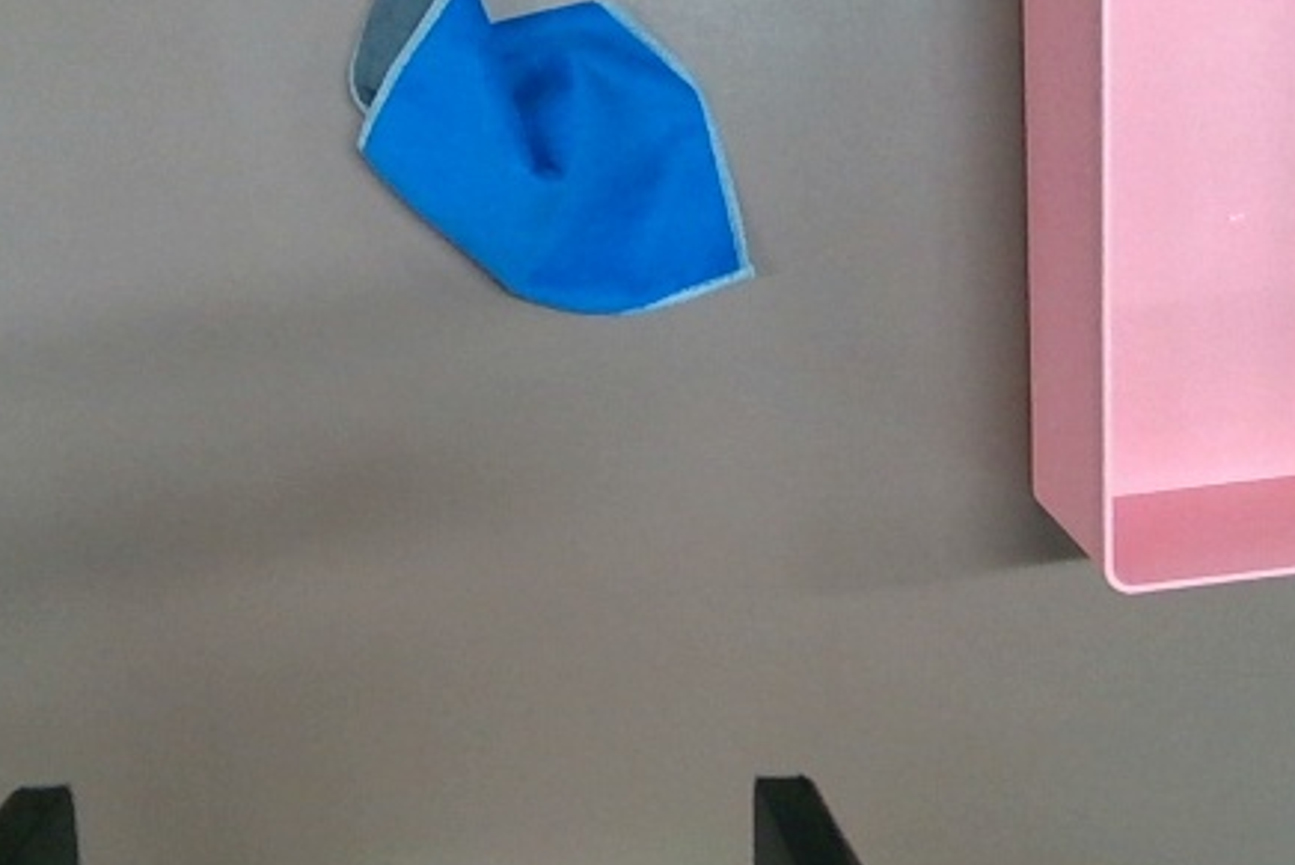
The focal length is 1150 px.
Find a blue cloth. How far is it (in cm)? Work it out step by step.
Pixel: (545, 138)
Edge pixels: (461, 247), (645, 32)
Size in pixels = √((645 − 461)² + (247 − 32)²) = 283 px
True size ≈ 14.6 cm
Depth = focal length × true size / size in pixels = 1150 × 14.6 / 283 = 59.3 cm
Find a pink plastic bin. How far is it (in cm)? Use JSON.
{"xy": [1234, 49], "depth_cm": 59.5}
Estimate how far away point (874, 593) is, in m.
0.672
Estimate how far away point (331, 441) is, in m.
0.654
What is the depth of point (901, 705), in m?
0.690
